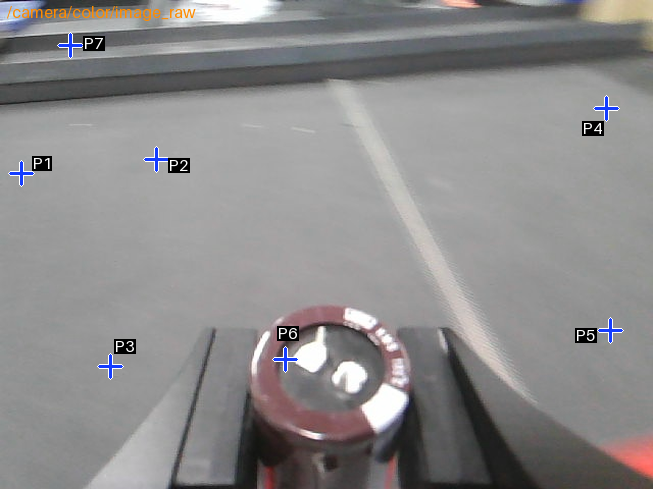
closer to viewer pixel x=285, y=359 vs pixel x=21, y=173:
Pixel x=285, y=359
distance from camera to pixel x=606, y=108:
95.5 cm
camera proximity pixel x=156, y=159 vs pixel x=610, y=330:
Pixel x=610, y=330
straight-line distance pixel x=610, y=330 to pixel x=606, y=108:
57.4 cm
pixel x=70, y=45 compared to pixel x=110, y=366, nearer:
Pixel x=110, y=366
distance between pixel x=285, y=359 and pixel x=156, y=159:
77.5 cm
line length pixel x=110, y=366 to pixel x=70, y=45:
74.9 cm
